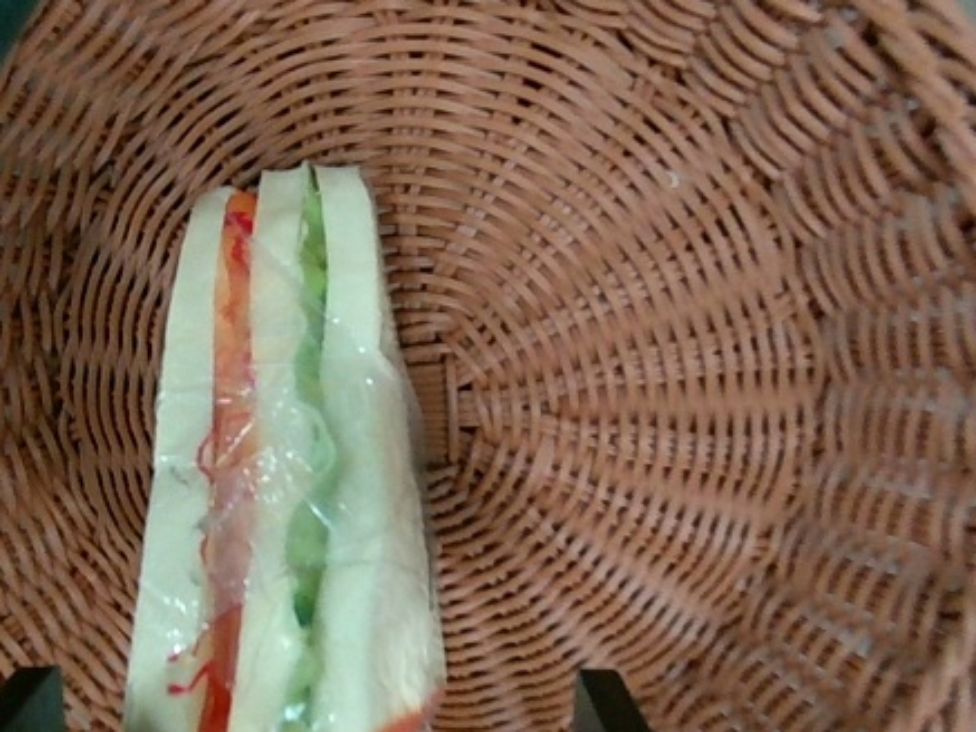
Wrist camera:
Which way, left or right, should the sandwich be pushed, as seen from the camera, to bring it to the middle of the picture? right
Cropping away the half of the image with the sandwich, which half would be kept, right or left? right
